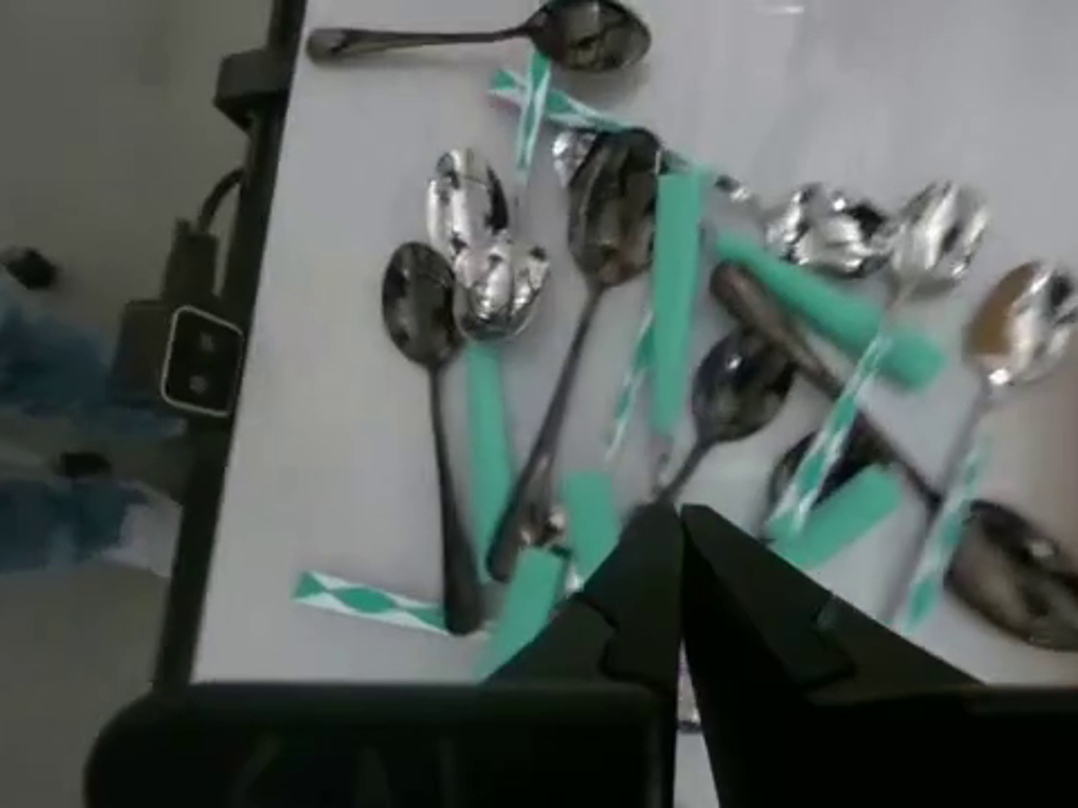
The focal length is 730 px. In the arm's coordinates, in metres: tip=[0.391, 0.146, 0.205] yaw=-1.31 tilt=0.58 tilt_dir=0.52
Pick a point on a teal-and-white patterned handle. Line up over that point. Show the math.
Teal-and-white patterned handle: at (329, 593)
Going straight down, the gripper lands at: (709, 545)
Offset right in the image: about -0.162 m
Offset up in the image: about -0.021 m
Image right, in the arm's axes = (cos(yaw), sin(yaw)) = (cos(-1.31), sin(-1.31)) = (0.258, -0.966)
Image up, in the arm's axes = (-sin(yaw), cos(yaw)) = (0.966, 0.258)
Move = offset right * image right + offset up * image up = -0.162 * (0.258, -0.966) + (-0.021) * (0.966, 0.258) = (-0.062, 0.151) m
Target = tip + move = (0.391, 0.146) + (-0.062, 0.151) = (0.329, 0.297) m
Distance to move = sqrt((-0.062)^2 + 0.151^2) = 0.163 m
Lined up before moving (within 0.02 m)? 0.163 >= 0.02, so no
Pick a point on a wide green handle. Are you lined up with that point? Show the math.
Wide green handle: at (843, 315)
Going straight down, the gripper lands at: (709, 545)
Offset right in the image: about 0.060 m
Offset up in the image: about 0.096 m
Image right, in the arm's axes = (cos(yaw), sin(yaw)) = (cos(-1.31), sin(-1.31)) = (0.258, -0.966)
Image up, in the arm's axes = (-sin(yaw), cos(yaw)) = (0.966, 0.258)
Move = offset right * image right + offset up * image up = 0.060 * (0.258, -0.966) + 0.096 * (0.966, 0.258) = (0.108, -0.033) m
Target = tip + move = (0.391, 0.146) + (0.108, -0.033) = (0.499, 0.113) m
Distance to move = sqrt(0.108^2 + (-0.033)^2) = 0.113 m
Lined up (within 0.02 m)? 0.113 >= 0.02, so no
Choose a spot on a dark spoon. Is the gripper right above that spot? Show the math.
Dark spoon: at (418, 322)
Going straight down, the gripper lands at: (709, 545)
Offset right in the image: about -0.125 m
Offset up in the image: about 0.098 m
Image right, in the arm's axes = (cos(yaw), sin(yaw)) = (cos(-1.31), sin(-1.31)) = (0.258, -0.966)
Image up, in the arm's axes = (-sin(yaw), cos(yaw)) = (0.966, 0.258)
Move = offset right * image right + offset up * image up = -0.125 * (0.258, -0.966) + 0.098 * (0.966, 0.258) = (0.062, 0.146) m
Target = tip + move = (0.391, 0.146) + (0.062, 0.146) = (0.453, 0.292) m
Distance to move = sqrt(0.062^2 + 0.146^2) = 0.159 m
Lined up (within 0.02 m)? 0.159 >= 0.02, so no
